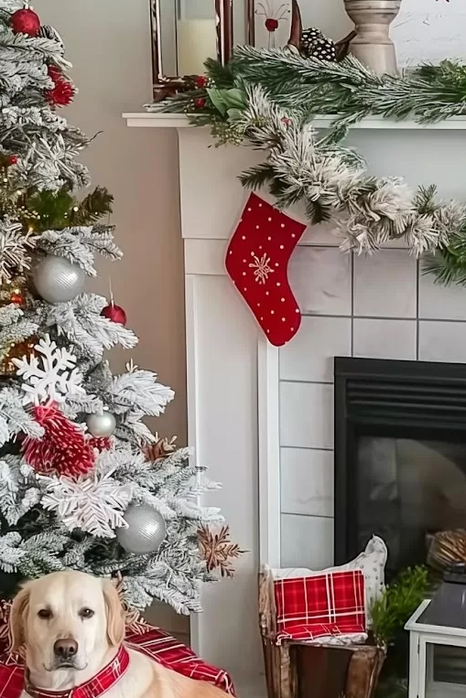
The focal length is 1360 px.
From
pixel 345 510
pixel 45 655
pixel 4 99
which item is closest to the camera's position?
pixel 45 655

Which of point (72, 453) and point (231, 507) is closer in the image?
point (72, 453)

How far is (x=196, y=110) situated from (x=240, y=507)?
3.29 feet

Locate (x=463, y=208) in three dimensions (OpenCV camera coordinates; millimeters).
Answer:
(511, -312, 2995)

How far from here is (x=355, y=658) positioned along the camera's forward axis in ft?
10.5

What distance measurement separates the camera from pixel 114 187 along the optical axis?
3.59 m

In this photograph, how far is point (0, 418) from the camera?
278cm

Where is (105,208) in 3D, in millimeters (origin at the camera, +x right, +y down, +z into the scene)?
(-282, -313, 3029)

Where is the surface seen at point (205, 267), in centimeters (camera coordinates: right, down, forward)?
(-7, -20, 332)

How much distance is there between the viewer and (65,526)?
285 cm

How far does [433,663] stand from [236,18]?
1.62 metres

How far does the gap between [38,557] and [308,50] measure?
127cm

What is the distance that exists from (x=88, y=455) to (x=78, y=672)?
2.35 ft

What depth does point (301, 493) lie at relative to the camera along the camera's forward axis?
3.39 meters

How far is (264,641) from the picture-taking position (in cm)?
325

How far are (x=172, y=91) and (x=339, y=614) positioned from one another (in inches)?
51.5

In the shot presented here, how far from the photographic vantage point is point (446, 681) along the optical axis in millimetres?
3145

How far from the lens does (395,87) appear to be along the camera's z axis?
2.95 metres

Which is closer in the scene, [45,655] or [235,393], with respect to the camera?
[45,655]

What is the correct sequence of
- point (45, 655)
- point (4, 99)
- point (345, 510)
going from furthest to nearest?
point (345, 510) > point (4, 99) > point (45, 655)

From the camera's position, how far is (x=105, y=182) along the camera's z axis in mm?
3594

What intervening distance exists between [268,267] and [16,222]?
25.5 inches

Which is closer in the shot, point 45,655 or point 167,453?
point 45,655
